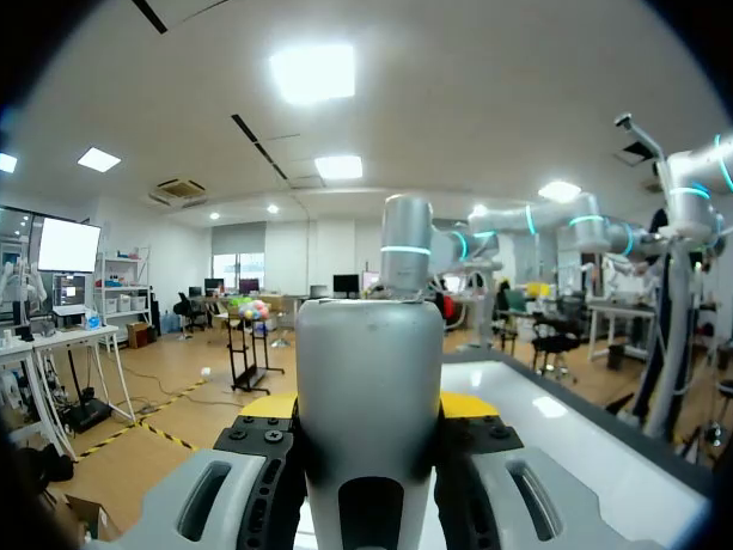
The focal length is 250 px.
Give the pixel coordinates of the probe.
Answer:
(370, 373)

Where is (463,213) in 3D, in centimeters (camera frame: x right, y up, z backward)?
(210.0, 135.9, -513.5)

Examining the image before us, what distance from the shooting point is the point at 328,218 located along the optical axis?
538.6 centimetres

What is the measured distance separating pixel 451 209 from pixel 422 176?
5.306ft

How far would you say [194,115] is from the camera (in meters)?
1.619

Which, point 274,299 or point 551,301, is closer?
point 274,299

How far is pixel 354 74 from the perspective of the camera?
1538mm

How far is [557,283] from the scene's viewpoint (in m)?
4.307

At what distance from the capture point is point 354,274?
4990 mm

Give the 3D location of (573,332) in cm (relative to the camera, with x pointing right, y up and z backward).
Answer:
(215.1, -58.2, -193.6)

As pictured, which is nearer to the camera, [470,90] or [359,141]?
[470,90]

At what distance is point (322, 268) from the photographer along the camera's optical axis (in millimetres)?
5391

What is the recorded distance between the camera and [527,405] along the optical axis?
1.353 ft

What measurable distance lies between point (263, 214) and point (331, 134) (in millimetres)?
3167

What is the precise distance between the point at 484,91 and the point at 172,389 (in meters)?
4.002

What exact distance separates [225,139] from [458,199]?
388.2 centimetres

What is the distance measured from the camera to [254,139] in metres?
2.339

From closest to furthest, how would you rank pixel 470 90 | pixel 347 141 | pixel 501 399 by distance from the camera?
pixel 501 399 < pixel 470 90 < pixel 347 141
